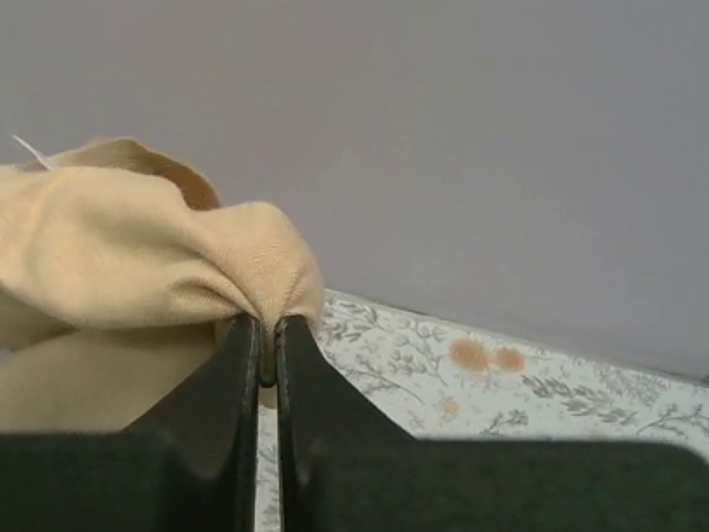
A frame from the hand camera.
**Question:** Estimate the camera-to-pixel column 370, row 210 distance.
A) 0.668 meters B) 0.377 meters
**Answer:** A)

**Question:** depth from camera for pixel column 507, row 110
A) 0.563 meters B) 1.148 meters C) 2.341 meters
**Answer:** A)

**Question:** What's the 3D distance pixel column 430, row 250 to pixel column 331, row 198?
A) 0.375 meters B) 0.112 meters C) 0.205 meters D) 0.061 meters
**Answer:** B)

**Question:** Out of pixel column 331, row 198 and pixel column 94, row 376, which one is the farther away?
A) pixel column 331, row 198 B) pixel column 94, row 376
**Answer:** A)

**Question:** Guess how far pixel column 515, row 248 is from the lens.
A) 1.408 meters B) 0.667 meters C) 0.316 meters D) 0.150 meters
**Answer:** B)

